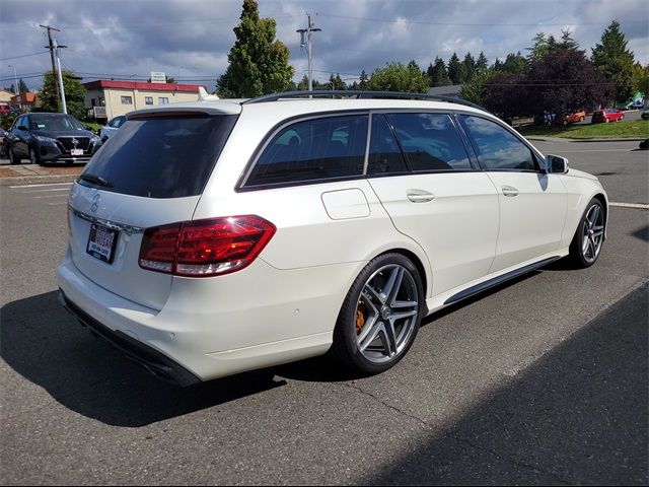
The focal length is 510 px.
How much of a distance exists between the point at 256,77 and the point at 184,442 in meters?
33.4

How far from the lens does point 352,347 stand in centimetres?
300

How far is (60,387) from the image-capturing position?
3088 millimetres

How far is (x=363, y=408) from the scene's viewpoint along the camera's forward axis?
288 centimetres

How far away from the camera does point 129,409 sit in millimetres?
2846

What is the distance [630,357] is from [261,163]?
2.71m

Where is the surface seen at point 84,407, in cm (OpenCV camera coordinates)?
(-134, 91, 287)

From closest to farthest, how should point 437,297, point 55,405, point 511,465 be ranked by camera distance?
1. point 511,465
2. point 55,405
3. point 437,297

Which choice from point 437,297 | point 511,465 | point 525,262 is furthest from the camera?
point 525,262

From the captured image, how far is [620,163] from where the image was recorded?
54.5ft

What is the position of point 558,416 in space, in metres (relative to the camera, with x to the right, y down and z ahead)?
(1.25, 0.92, 2.75)

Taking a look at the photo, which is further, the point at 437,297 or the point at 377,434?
the point at 437,297

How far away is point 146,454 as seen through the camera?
97.3 inches

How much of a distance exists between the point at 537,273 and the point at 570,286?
18.7 inches

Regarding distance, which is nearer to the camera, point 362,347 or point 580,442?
point 580,442

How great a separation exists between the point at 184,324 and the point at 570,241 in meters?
4.12

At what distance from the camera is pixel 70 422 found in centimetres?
272

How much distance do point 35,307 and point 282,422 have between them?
2.76 metres

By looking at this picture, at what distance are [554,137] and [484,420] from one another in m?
45.6

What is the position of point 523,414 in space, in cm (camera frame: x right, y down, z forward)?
(107, 92, 277)

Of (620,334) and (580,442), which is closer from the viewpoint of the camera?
(580,442)

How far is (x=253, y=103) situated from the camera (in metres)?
2.92

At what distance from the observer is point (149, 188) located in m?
2.73
